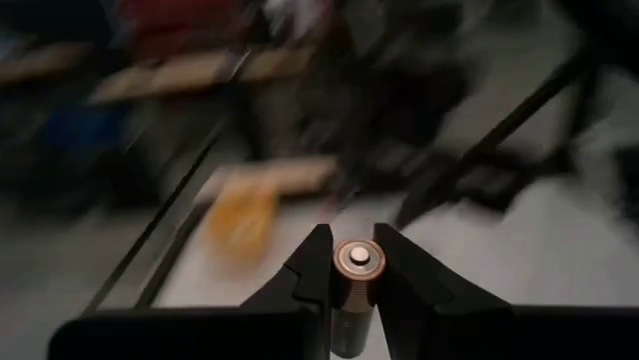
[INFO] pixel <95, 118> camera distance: 2.91 metres
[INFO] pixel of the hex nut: no hex nut visible
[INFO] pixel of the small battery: <356, 265>
